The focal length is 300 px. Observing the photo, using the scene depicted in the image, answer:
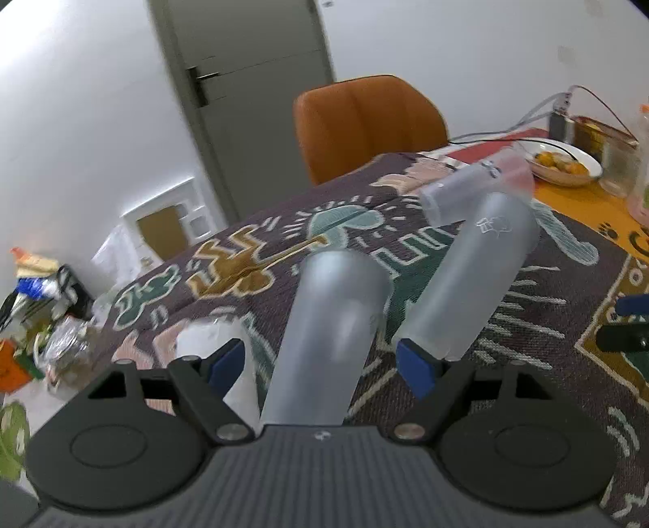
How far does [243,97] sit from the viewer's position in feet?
4.514

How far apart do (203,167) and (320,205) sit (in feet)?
4.160

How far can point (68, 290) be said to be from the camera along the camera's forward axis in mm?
1223

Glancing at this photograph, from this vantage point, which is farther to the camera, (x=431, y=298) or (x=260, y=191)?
(x=260, y=191)

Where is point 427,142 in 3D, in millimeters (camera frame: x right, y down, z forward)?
(314, -383, 805)

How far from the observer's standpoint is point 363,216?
420mm

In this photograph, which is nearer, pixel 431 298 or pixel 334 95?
pixel 431 298

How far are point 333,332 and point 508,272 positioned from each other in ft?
0.570

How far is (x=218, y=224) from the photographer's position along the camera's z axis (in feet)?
5.451

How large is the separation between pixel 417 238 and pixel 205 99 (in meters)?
1.442

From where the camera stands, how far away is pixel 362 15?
103.2cm

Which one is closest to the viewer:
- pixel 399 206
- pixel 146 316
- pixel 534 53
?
pixel 146 316

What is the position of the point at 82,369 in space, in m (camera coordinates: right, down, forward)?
(-0.956, 0.392, 0.873)

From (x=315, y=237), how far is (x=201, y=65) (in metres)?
1.395

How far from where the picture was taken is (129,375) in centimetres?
7.8

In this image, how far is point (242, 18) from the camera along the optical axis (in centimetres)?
112.1

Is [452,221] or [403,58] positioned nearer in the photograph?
[452,221]

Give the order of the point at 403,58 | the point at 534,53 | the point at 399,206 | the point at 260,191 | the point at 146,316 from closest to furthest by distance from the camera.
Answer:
the point at 146,316 → the point at 399,206 → the point at 534,53 → the point at 403,58 → the point at 260,191

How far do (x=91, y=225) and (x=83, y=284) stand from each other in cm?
37.2

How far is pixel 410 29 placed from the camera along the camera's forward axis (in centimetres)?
88.7

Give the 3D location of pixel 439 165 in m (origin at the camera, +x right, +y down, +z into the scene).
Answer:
(0.213, -0.192, 0.494)

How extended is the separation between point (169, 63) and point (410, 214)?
146.4 centimetres

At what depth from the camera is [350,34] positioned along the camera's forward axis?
1190 mm
